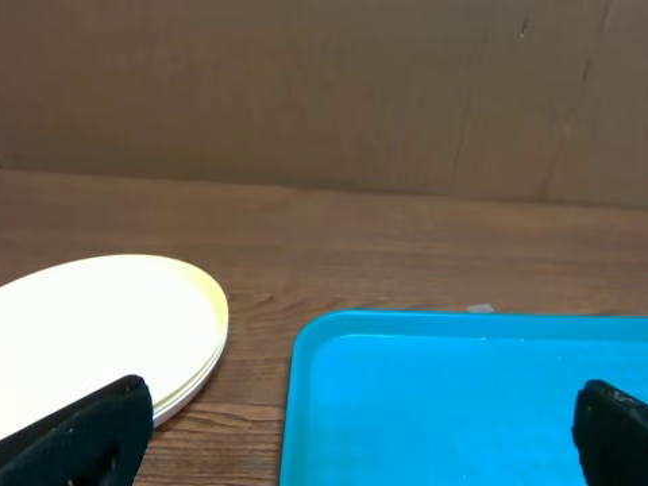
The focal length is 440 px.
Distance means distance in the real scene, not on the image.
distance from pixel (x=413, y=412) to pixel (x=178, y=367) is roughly 6.6 inches
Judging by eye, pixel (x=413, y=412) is 11.5 inches from the camera.
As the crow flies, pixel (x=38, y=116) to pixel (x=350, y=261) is 18.5 inches.
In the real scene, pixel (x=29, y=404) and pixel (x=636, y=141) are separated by 28.6 inches, point to point.
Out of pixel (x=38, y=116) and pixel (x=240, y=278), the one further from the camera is pixel (x=38, y=116).
